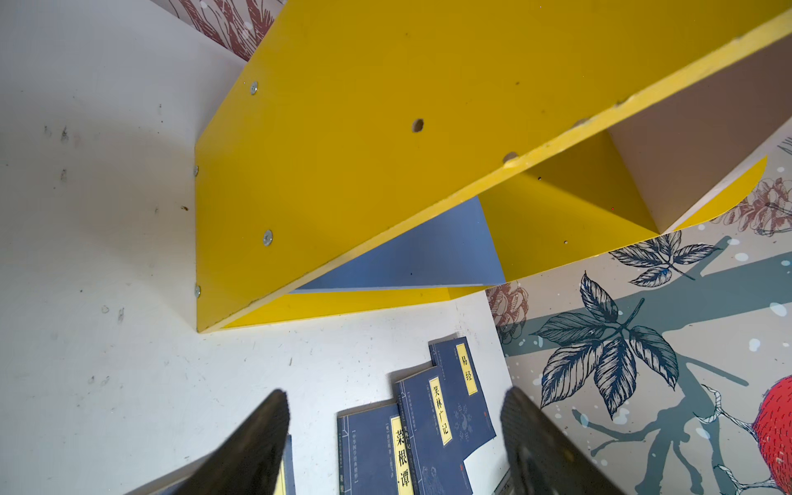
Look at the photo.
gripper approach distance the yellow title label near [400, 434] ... 17.6 cm
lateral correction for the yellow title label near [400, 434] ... right
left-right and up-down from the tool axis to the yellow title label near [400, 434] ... 1.1 cm to the right, then 31.6 cm down
